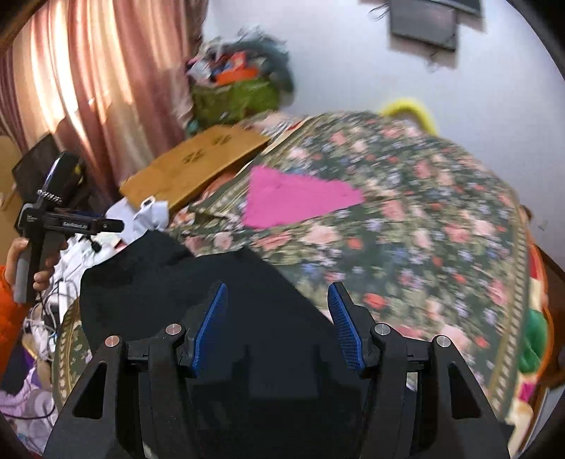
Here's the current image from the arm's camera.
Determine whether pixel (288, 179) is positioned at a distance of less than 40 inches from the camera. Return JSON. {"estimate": true}
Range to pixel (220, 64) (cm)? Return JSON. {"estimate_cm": 128.0}
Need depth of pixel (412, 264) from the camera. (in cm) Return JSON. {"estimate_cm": 28.3}
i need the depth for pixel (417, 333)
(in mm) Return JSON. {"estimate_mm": 224}
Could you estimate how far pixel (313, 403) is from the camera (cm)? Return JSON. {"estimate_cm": 15.3}
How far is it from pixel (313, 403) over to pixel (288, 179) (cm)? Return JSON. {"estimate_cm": 45.6}
